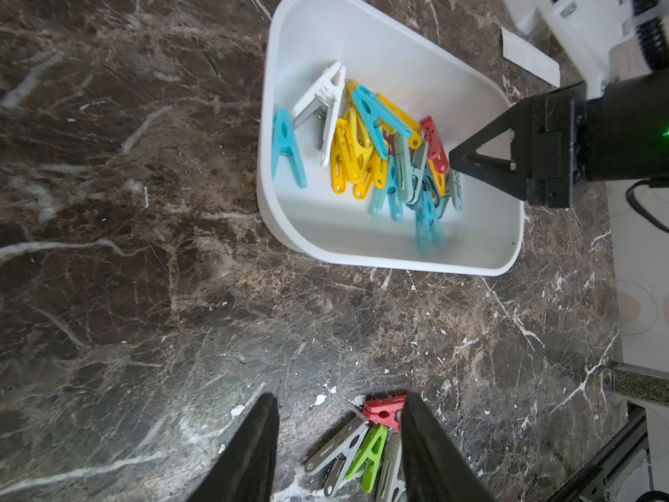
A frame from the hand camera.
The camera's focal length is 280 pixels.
fingertip plane to the red clothespin seen at [438, 155] (millimeters) = 229
fingertip plane to the white storage box seen at [324, 224] (millimeters) = 154
fingertip plane to the green clothespin seen at [368, 455] (millimeters) = 73
L/R of the white storage box seen at [324, 224] w.r.t. gripper = left
